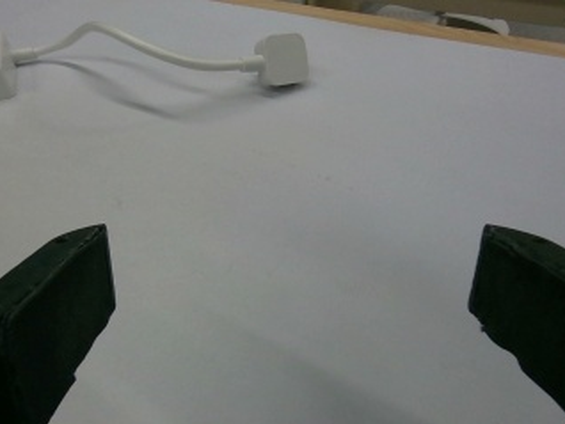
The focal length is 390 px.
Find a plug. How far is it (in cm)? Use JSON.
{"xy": [283, 71], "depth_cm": 28.5}
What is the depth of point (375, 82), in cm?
29.9
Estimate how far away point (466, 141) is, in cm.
24.1
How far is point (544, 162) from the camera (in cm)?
22.4
